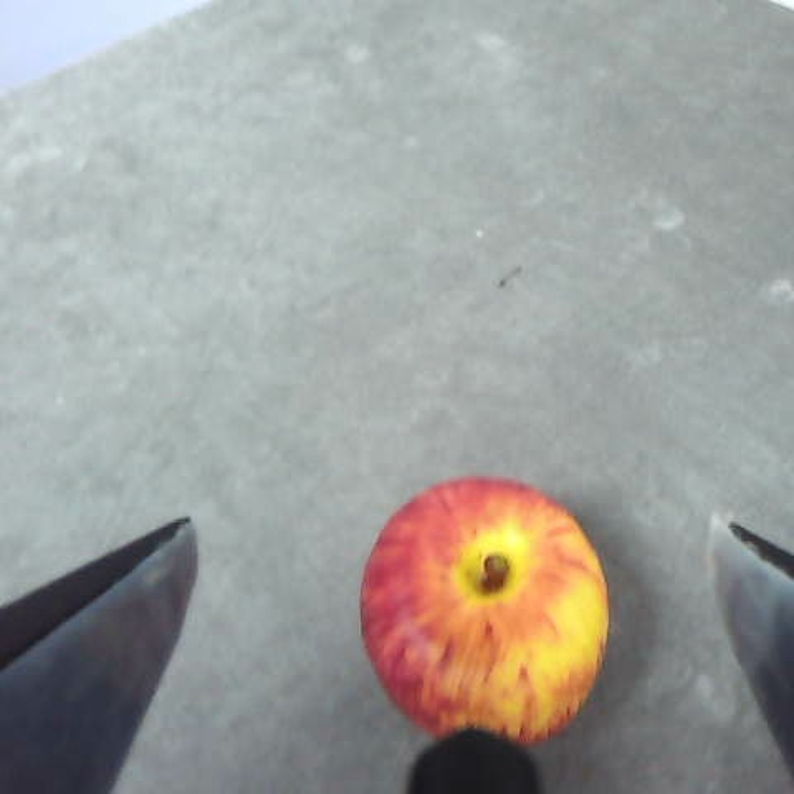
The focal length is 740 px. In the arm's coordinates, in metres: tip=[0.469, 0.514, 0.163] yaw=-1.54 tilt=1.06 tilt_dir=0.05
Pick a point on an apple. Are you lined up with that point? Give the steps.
Apple: pixel (485, 604)
Going straight down, the gripper lands at: (469, 673)
Error right in the picture: about 0.003 m
Error up in the picture: about 0.016 m
Picture right, in the arm's axes = (cos(yaw), sin(yaw)) = (cos(-1.54), sin(-1.54)) = (0.031, -1.000)
Picture up, in the arm's axes = (-sin(yaw), cos(yaw)) = (1.000, 0.031)
Move = error right * picture right + error up * picture up = 0.003 * (0.031, -1.000) + 0.016 * (1.000, 0.031) = (0.016, -0.003) m
Goal = tip + move = (0.469, 0.514) + (0.016, -0.003) = (0.485, 0.511) m
Distance to move = sqrt(0.016^2 + (-0.003)^2) = 0.016 m
Lined up (within 0.02 m)? 0.016 < 0.02, so yes
